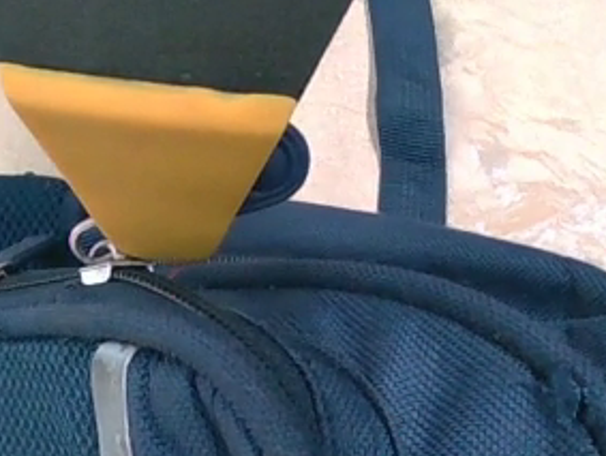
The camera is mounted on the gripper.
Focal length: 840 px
In this image, which is closer: the surface at <465, 16> or the surface at <133, 210>?
Answer:
The surface at <133, 210>
What distance separates the surface at <24, 86> from the camera (centimeters)? A rough figure will do.
Answer:
9 cm
what is distance of the surface at <82, 61> to the camera
I need it in centimeters. A rough figure will do.
Answer:
9 cm
Is the surface at <65, 133> or the surface at <598, 161> the nearer one?
Answer:
The surface at <65, 133>
